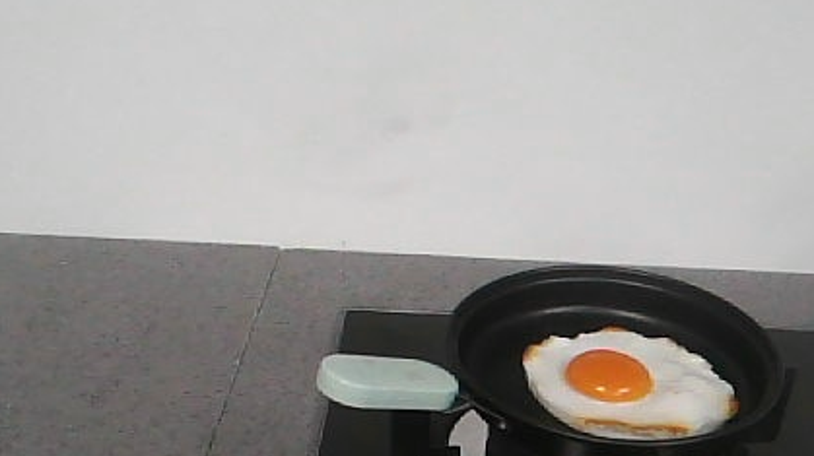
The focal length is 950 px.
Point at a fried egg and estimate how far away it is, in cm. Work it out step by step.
Pixel: (612, 383)
Edge pixels: (529, 382), (727, 382)
Span in the image = 727 - 529 = 198 px
Actual span ≈ 10.1 cm
Distance = focal length · actual span / span in the image = 950 · 10.1 / 198 = 48.5 cm
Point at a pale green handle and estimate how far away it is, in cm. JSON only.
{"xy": [372, 383], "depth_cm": 39.0}
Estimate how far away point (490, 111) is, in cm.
69.3
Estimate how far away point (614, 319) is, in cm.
53.0
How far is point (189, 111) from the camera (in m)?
0.69
